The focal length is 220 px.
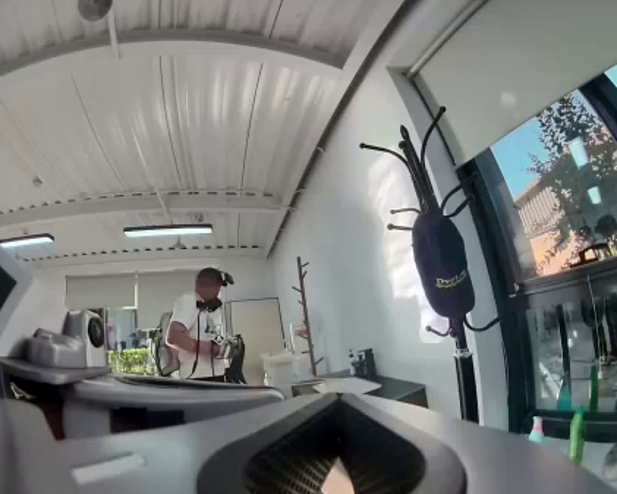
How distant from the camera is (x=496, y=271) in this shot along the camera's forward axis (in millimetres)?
738

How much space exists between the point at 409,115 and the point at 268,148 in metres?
1.54

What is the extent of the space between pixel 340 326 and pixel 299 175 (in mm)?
1608

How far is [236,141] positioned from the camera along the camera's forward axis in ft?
6.82

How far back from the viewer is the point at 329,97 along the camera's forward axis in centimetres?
155.0

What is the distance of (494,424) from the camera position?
49.8 centimetres

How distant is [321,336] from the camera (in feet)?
6.56

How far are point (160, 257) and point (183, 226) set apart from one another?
1.84 meters

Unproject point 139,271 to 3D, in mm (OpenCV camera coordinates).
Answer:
(-3261, 357, 3823)

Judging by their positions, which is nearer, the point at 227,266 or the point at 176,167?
the point at 176,167

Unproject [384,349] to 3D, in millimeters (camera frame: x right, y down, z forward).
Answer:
(423, 570, 1098)

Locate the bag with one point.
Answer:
[443,270]

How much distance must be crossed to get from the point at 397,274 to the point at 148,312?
14.613 feet

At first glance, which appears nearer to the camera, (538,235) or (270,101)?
(538,235)

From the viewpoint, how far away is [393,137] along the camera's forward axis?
112.6 cm

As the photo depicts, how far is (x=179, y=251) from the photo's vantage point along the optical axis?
13.467 feet

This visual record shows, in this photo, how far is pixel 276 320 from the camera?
148.78 inches

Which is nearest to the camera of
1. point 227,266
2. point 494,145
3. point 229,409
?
point 229,409
